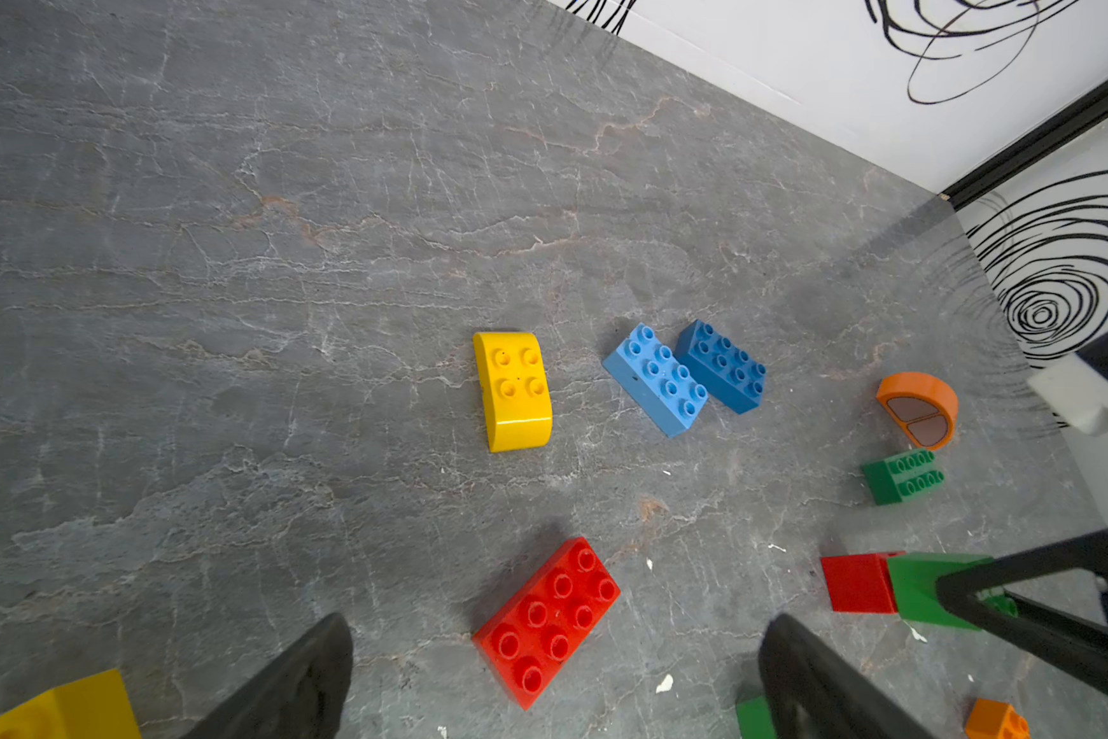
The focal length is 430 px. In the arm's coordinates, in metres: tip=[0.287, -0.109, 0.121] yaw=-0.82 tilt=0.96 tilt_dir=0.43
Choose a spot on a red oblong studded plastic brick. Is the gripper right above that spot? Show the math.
Red oblong studded plastic brick: at (545, 622)
Going straight down, the gripper lands at: (452, 610)
Offset right in the image: about 0.036 m
Offset up in the image: about -0.004 m
Image right, in the arm's axes = (cos(yaw), sin(yaw)) = (cos(-0.82), sin(-0.82)) = (0.682, -0.731)
Image up, in the arm's axes = (-sin(yaw), cos(yaw)) = (0.731, 0.682)
Move = offset right * image right + offset up * image up = 0.036 * (0.682, -0.731) + (-0.004) * (0.731, 0.682) = (0.022, -0.029) m
New position = tip + move = (0.287, -0.109) + (0.022, -0.029) = (0.309, -0.138) m
Distance to move = sqrt(0.022^2 + (-0.029)^2) = 0.036 m
Lined up (within 0.02 m)? 0.036 >= 0.02, so no
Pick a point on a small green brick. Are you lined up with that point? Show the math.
Small green brick: at (905, 475)
Going straight down, the gripper lands at: (452, 610)
Offset right in the image: about 0.341 m
Offset up in the image: about 0.085 m
Image right, in the arm's axes = (cos(yaw), sin(yaw)) = (cos(-0.82), sin(-0.82)) = (0.682, -0.731)
Image up, in the arm's axes = (-sin(yaw), cos(yaw)) = (0.731, 0.682)
Move = offset right * image right + offset up * image up = 0.341 * (0.682, -0.731) + 0.085 * (0.731, 0.682) = (0.295, -0.191) m
New position = tip + move = (0.287, -0.109) + (0.295, -0.191) = (0.582, -0.300) m
Distance to move = sqrt(0.295^2 + (-0.191)^2) = 0.351 m
Lined up (within 0.02 m)? 0.351 >= 0.02, so no
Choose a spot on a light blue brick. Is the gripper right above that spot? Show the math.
Light blue brick: at (642, 364)
Going straight down, the gripper lands at: (452, 610)
Offset right in the image: about 0.099 m
Offset up in the image: about 0.127 m
Image right, in the arm's axes = (cos(yaw), sin(yaw)) = (cos(-0.82), sin(-0.82)) = (0.682, -0.731)
Image up, in the arm's axes = (-sin(yaw), cos(yaw)) = (0.731, 0.682)
Move = offset right * image right + offset up * image up = 0.099 * (0.682, -0.731) + 0.127 * (0.731, 0.682) = (0.160, 0.014) m
New position = tip + move = (0.287, -0.109) + (0.160, 0.014) = (0.447, -0.095) m
Distance to move = sqrt(0.160^2 + 0.014^2) = 0.161 m
Lined up (within 0.02 m)? 0.161 >= 0.02, so no
